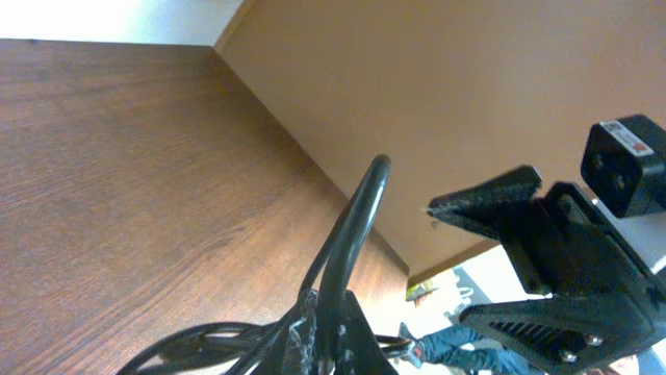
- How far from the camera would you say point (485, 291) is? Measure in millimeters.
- 2351mm
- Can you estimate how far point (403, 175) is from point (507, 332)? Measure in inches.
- 26.5in
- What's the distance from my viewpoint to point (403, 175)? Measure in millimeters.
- 850mm
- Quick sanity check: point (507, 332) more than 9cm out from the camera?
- yes
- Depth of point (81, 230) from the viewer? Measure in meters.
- 0.390m
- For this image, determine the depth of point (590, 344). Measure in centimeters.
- 18.0cm
